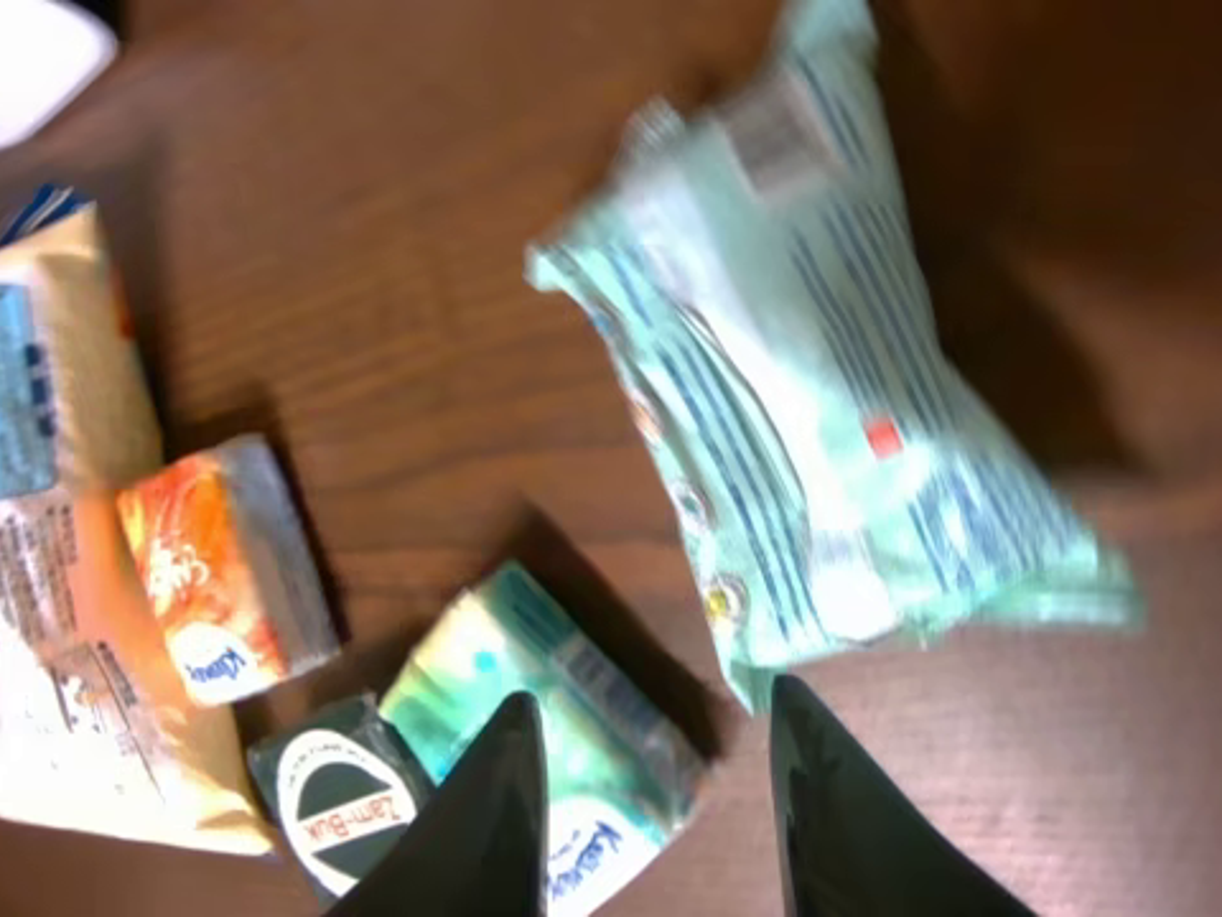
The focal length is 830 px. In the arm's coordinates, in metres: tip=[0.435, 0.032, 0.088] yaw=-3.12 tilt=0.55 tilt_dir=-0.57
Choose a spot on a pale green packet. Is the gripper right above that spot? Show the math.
Pale green packet: pixel (879, 523)
Where the gripper would land: (789, 612)
Error right in the image ~ 0.014 m
Error up in the image ~ 0.018 m
Image right, in the arm's axes = (cos(yaw), sin(yaw)) = (cos(-3.12), sin(-3.12)) = (-1.000, -0.022)
Image up, in the arm's axes = (-sin(yaw), cos(yaw)) = (0.022, -1.000)
Move = error right * image right + error up * image up = 0.014 * (-1.000, -0.022) + 0.018 * (0.022, -1.000) = (-0.014, -0.018) m
New position = tip + move = (0.435, 0.032) + (-0.014, -0.018) = (0.421, 0.014) m
Length of the move = sqrt((-0.014)**2 + (-0.018)**2) = 0.023 m
Lined up (within 0.02 m)? 0.023 >= 0.02, so no
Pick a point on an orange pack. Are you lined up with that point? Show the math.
Orange pack: pixel (212, 520)
Where the gripper would land: (789, 612)
Error right in the image ~ -0.173 m
Error up in the image ~ -0.003 m
Image right, in the arm's axes = (cos(yaw), sin(yaw)) = (cos(-3.12), sin(-3.12)) = (-1.000, -0.022)
Image up, in the arm's axes = (-sin(yaw), cos(yaw)) = (0.022, -1.000)
Move = error right * image right + error up * image up = -0.173 * (-1.000, -0.022) + (-0.003) * (0.022, -1.000) = (0.173, 0.007) m
New position = tip + move = (0.435, 0.032) + (0.173, 0.007) = (0.608, 0.039) m
Length of the move = sqrt(0.173**2 + 0.007**2) = 0.173 m
Lined up (within 0.02 m)? 0.173 >= 0.02, so no
